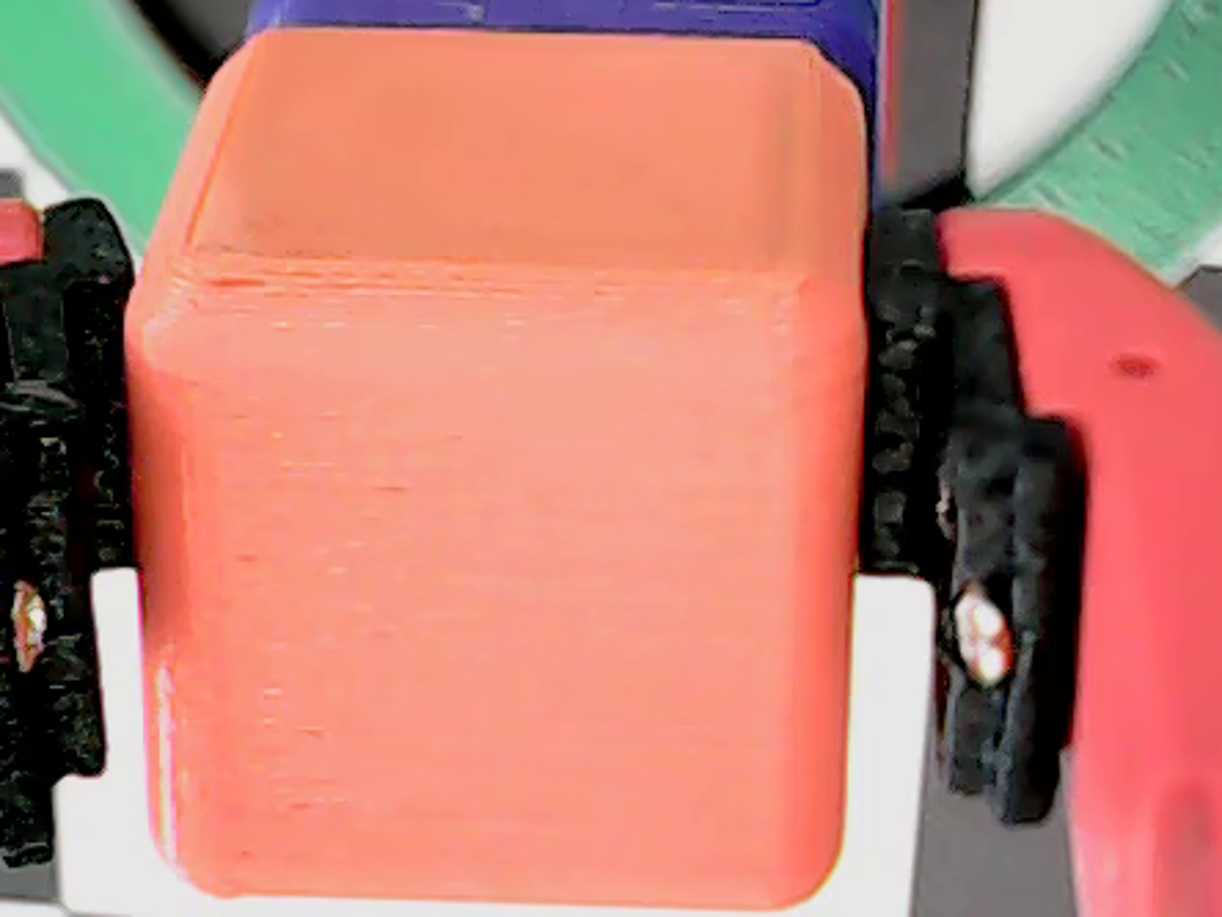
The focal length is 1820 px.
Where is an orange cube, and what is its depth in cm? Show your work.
Pixel: (496, 326)
Endpoints: (133, 458), (856, 475)
Apparent span = sqrt((856 - 133)**2 + (475 - 458)**2) = 723 px
Actual span ~ 4.5 cm
Depth = focal length * actual span / apparent span = 1820 * 4.5 / 723 = 11.3 cm
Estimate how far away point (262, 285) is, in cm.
10.8
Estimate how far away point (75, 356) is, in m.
0.11
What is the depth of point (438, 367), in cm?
10.9
